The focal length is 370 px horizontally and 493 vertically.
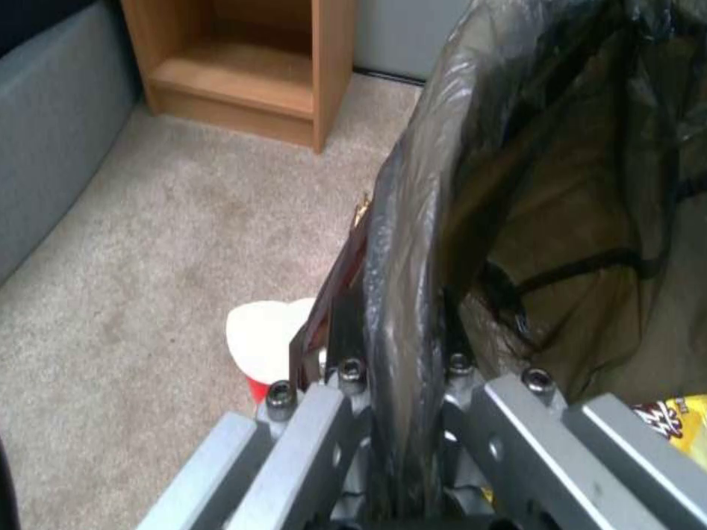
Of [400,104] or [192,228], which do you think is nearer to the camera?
[192,228]

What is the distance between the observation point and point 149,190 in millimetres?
714

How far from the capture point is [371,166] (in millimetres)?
795

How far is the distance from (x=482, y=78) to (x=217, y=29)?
40.22 inches

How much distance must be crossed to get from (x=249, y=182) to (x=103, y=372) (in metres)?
0.364

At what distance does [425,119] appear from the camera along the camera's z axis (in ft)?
0.373

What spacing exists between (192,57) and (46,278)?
49.0cm

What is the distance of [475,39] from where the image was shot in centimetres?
11.5

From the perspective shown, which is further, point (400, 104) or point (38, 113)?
point (400, 104)

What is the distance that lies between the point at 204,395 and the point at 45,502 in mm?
181

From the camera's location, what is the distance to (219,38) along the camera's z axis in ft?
3.071

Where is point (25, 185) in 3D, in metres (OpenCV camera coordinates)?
(-0.510, -0.093, 0.580)

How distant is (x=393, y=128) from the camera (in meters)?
0.882

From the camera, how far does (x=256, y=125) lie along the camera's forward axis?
835mm

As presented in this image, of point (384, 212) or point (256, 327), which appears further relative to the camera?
point (256, 327)

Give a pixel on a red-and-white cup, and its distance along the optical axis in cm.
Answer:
[269, 344], 41.9 cm

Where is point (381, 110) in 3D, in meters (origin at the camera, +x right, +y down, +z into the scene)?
(0.070, -0.286, 0.924)

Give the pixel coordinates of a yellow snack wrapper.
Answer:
(679,423)

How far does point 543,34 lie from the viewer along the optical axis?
0.121m
